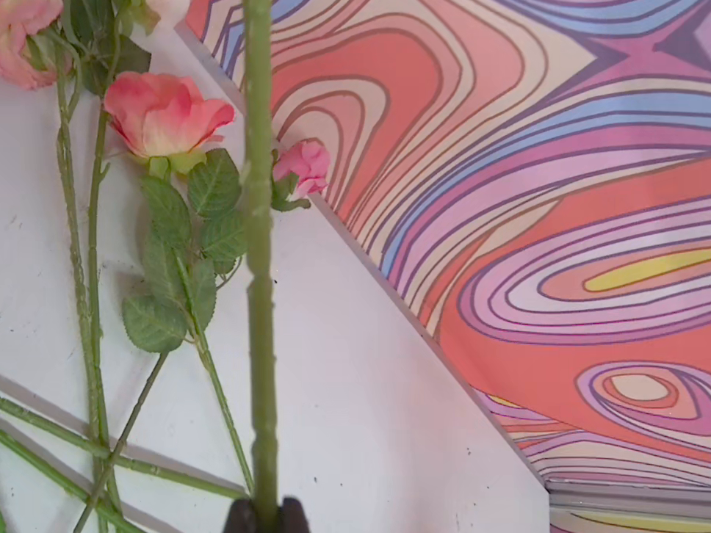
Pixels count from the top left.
- From the camera's point of view, is the point at (156, 199) or the point at (474, 178) farther away?
= point at (474, 178)
- At what distance from the camera does the point at (441, 256) appear? In millimeters, please. Digits only.
= 587
- I'd like the distance from the camera to the point at (587, 177). In millimeters, please. Digits only.
= 490
- The point at (120, 9) from the point at (156, 199), distance? In millimeters, please. Digits only.
= 136
- What's the range from the camera to the point at (405, 227)? In millimeters, please. Digits only.
= 563
- Out of the point at (267, 506) and the point at (120, 9), which is closer in?
= point at (267, 506)
